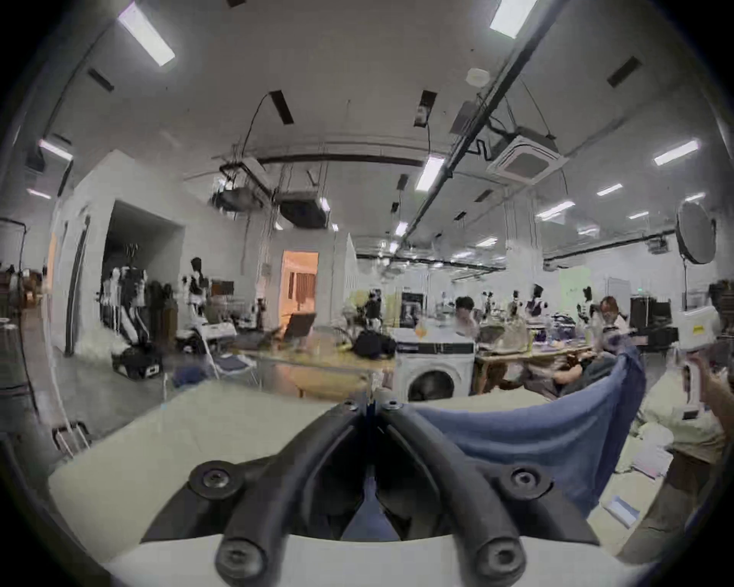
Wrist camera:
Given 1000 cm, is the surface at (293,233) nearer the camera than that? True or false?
True
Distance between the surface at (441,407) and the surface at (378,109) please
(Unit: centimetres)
Approx. 547 cm
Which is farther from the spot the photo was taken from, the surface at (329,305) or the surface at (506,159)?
The surface at (329,305)
